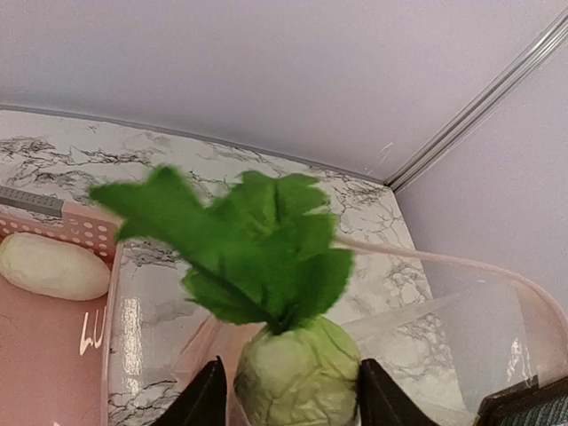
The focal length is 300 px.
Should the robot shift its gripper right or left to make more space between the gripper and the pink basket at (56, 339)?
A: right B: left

A: right

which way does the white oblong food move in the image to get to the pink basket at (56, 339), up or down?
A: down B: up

A: down

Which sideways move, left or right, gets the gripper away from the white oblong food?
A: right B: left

A: right

